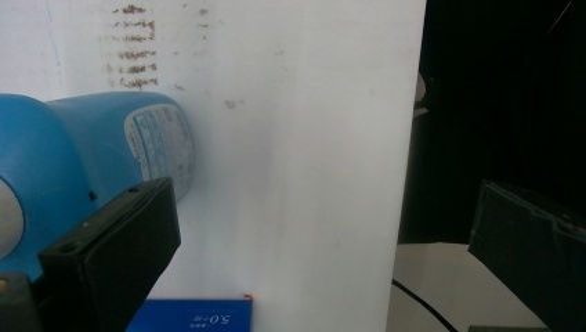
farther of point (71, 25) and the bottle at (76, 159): point (71, 25)
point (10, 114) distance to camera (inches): 3.8
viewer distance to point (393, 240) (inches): 11.7
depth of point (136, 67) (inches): 9.6
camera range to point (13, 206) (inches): 3.5
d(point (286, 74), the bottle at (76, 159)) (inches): 7.1
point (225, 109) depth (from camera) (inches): 10.1
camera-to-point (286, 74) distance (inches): 10.0
